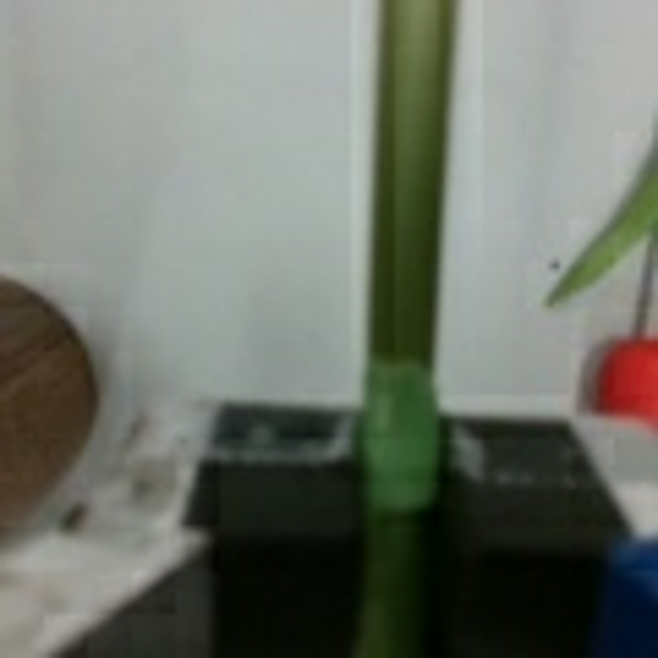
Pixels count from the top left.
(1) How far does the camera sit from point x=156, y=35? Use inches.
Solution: 11.2 in.
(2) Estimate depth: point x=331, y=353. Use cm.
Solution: 30.8 cm.
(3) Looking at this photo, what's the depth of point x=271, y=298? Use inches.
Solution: 11.9 in.
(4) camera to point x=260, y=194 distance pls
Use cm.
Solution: 29.6 cm.
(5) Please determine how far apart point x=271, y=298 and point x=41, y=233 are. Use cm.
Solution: 8.4 cm.
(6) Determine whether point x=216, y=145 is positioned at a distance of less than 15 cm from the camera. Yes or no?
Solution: No.
